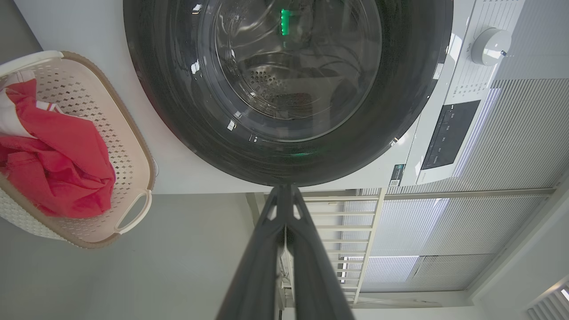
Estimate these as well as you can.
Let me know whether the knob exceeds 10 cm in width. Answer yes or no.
No.
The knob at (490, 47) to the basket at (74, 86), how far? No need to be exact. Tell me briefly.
75 cm or so.
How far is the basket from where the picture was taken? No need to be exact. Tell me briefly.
Estimated at 38 cm.
